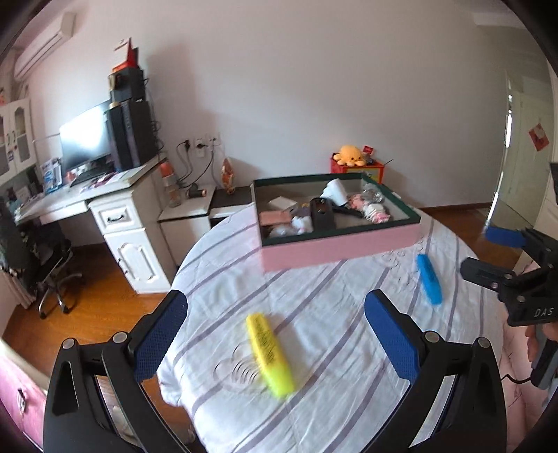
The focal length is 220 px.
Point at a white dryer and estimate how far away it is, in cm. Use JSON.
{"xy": [334, 190], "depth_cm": 43.6}
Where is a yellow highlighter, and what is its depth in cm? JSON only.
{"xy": [268, 348], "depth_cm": 19.7}
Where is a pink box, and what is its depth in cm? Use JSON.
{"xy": [339, 246], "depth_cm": 31.0}
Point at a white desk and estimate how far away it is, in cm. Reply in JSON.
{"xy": [115, 216], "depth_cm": 84.5}
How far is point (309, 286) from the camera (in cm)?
28.4
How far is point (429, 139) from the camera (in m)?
1.37
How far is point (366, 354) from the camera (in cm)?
19.0
